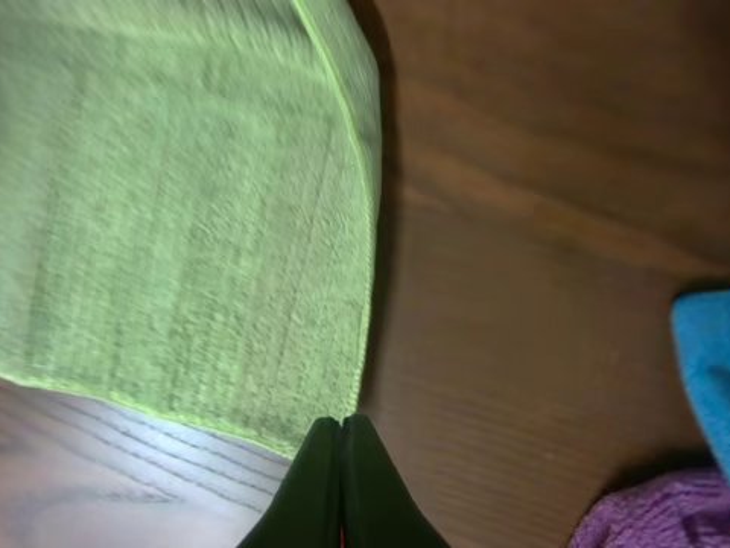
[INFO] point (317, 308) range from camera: 9.3 inches
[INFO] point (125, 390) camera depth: 9.5 inches
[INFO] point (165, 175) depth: 9.1 inches
